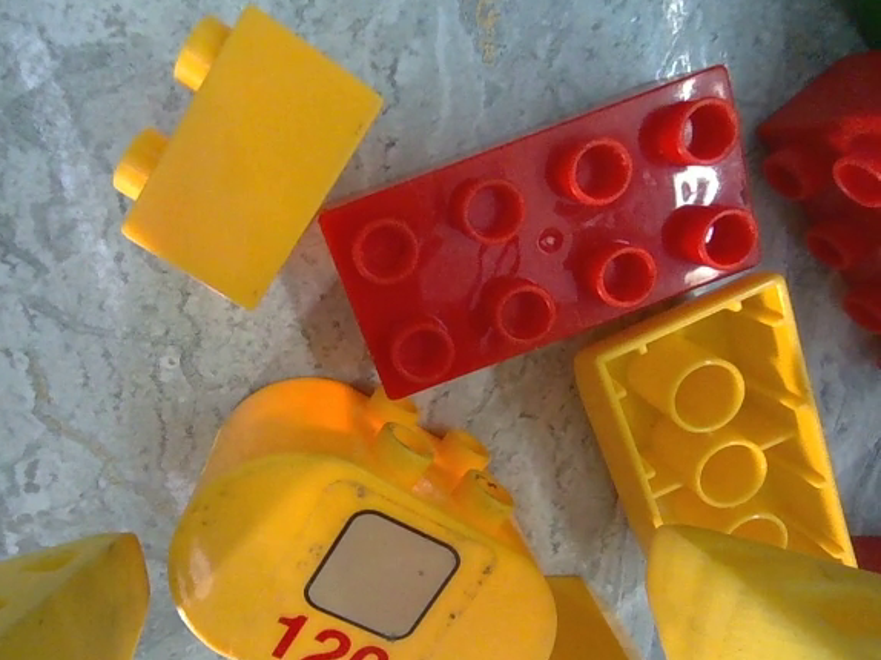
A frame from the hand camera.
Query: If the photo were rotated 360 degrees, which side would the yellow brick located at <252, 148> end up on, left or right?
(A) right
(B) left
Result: (B)
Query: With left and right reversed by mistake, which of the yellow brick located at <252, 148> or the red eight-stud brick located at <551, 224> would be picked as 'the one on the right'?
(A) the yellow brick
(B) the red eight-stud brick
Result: (A)
